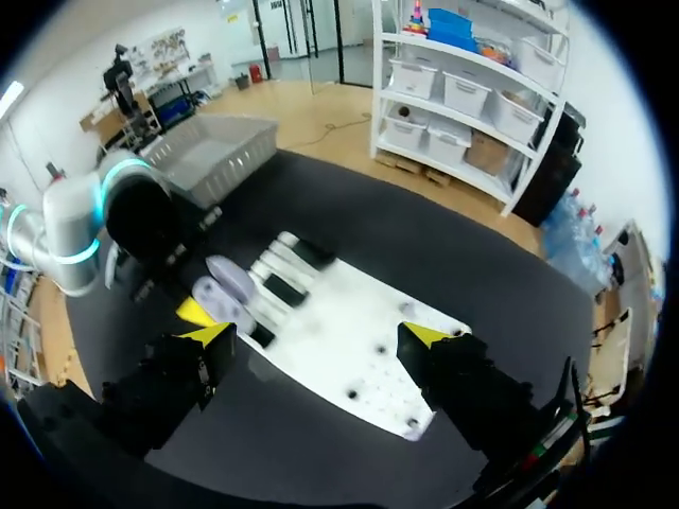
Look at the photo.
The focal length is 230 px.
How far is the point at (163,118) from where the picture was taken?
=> about 98 inches
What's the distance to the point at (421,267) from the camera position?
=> about 12 inches
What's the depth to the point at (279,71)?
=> about 124 inches
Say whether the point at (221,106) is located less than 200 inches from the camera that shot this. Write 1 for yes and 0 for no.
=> 1
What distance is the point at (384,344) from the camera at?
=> about 9 inches
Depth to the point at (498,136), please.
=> about 36 inches
